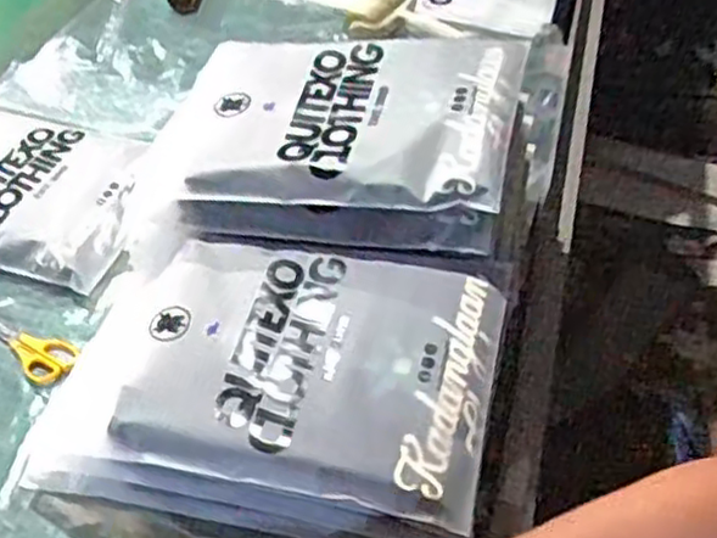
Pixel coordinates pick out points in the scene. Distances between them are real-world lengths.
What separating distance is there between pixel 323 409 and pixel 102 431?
0.173m

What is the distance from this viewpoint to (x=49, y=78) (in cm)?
108.3

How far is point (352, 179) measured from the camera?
0.717m

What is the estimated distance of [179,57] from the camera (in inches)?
44.14

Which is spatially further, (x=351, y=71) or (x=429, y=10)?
(x=429, y=10)

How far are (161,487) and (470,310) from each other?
0.934 feet

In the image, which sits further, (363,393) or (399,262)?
(399,262)

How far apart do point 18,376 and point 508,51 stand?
54.8 centimetres

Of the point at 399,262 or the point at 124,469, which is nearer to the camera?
the point at 124,469

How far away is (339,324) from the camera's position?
0.663m

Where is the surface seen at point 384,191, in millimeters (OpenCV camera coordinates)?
(20, -63, 712)

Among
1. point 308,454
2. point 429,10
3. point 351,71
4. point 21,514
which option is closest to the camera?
point 308,454

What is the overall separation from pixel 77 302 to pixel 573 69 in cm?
70.5

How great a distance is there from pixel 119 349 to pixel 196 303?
2.96 inches

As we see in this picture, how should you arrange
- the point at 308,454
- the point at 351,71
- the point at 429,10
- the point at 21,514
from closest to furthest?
1. the point at 308,454
2. the point at 21,514
3. the point at 351,71
4. the point at 429,10

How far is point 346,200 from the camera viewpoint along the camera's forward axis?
28.13 inches

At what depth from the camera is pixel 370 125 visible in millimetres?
764

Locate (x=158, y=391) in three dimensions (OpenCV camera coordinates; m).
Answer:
(-0.157, 0.096, 0.636)

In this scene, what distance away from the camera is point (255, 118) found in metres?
0.790

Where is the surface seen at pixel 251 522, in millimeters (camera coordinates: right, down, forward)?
(-84, 199, 632)

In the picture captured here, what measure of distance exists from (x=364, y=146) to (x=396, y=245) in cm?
9.3

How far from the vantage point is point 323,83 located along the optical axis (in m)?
0.816

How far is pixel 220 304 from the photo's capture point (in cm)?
68.9
